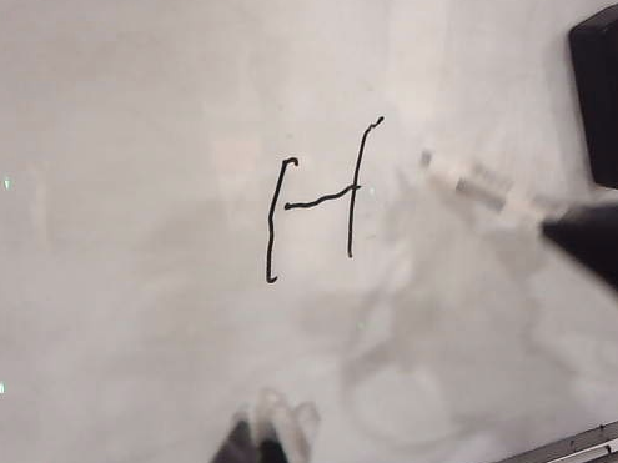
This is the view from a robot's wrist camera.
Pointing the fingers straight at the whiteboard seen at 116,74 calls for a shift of 3.3 inches to the left and 0.2 inches up.
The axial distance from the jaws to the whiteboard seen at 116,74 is 8.1 inches.
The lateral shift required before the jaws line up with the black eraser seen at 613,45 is 8.0 inches to the right.
